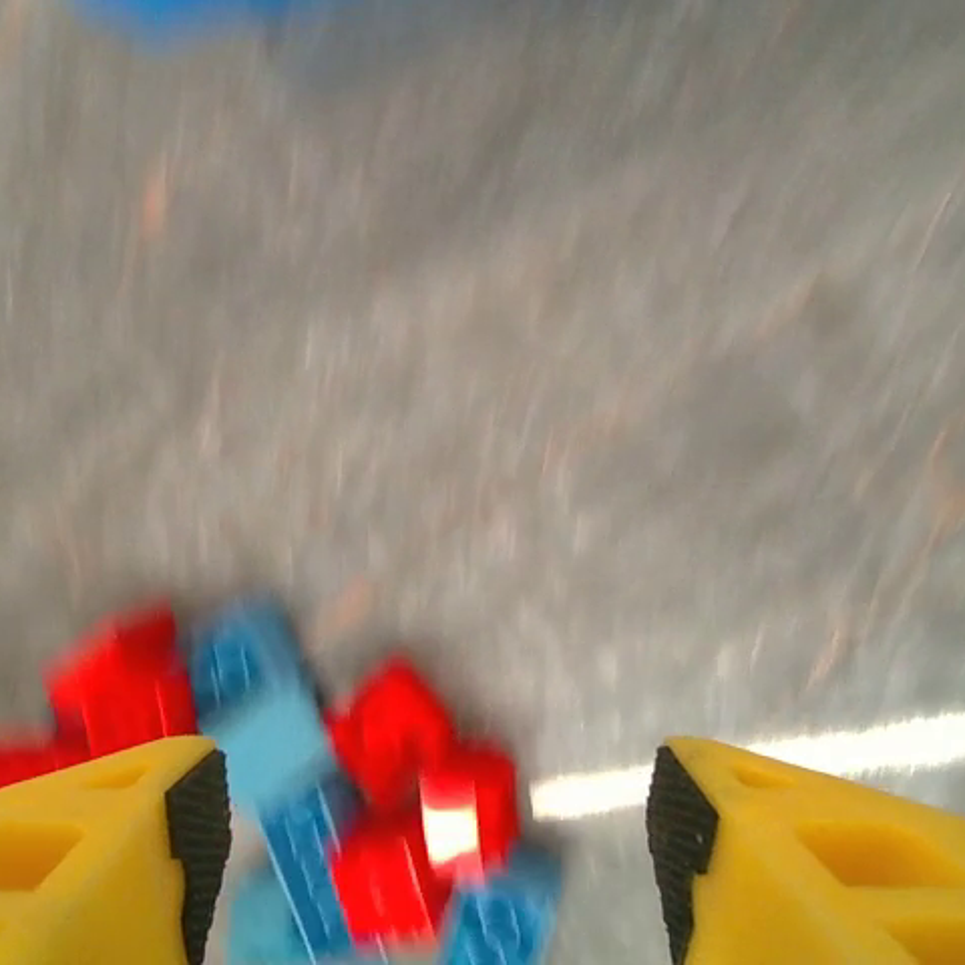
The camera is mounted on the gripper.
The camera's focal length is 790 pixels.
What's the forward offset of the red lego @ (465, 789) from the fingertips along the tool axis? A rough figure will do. 4 inches from the fingertips.
